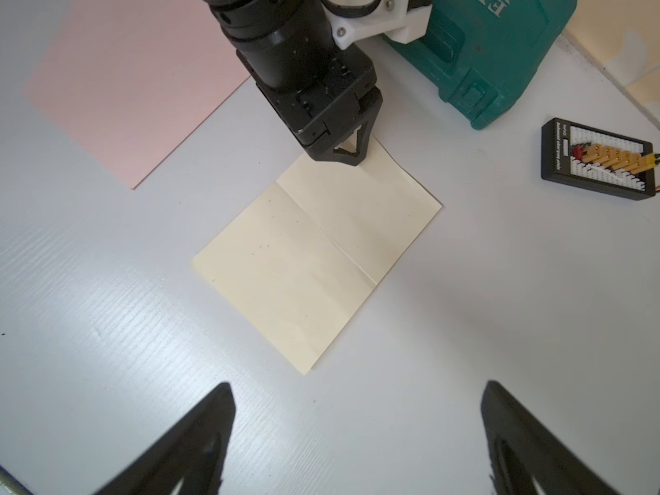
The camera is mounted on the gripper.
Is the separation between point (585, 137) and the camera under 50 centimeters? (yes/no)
yes
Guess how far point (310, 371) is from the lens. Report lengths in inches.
10.4
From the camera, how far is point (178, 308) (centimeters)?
26.2
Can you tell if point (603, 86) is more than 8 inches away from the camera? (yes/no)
yes
